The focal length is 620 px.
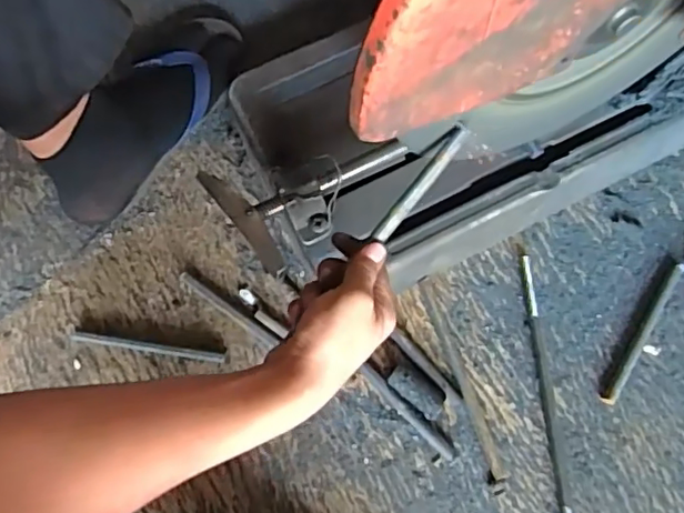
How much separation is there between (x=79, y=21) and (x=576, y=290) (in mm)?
504

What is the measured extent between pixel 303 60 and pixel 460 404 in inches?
14.73

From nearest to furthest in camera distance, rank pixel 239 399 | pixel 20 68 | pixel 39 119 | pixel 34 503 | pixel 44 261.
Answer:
pixel 34 503 < pixel 239 399 < pixel 20 68 < pixel 39 119 < pixel 44 261

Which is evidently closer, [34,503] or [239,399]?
[34,503]

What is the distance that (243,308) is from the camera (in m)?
0.629

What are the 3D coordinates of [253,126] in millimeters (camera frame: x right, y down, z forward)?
(-87, -129, 624)

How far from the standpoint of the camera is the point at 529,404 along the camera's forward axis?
58.4 cm

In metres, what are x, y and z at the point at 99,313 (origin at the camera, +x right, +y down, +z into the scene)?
(-0.243, 0.057, 0.644)

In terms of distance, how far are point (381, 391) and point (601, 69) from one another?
341mm

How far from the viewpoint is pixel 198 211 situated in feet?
2.198

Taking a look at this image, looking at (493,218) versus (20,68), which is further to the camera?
(493,218)

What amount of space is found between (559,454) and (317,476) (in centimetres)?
22.5

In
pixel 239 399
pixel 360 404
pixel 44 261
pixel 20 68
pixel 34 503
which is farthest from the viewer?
pixel 44 261

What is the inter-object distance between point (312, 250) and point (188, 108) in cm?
20.8

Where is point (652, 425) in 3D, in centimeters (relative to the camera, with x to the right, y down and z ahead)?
(29.2, 15.9, 56.7)

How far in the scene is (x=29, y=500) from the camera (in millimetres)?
282

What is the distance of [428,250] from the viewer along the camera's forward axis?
0.571 m

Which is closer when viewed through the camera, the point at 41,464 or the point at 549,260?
the point at 41,464

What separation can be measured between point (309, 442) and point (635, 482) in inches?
11.93

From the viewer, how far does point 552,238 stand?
63.2 cm

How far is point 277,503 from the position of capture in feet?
1.883

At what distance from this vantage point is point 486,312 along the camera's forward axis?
2.010ft

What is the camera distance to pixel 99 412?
1.056 ft
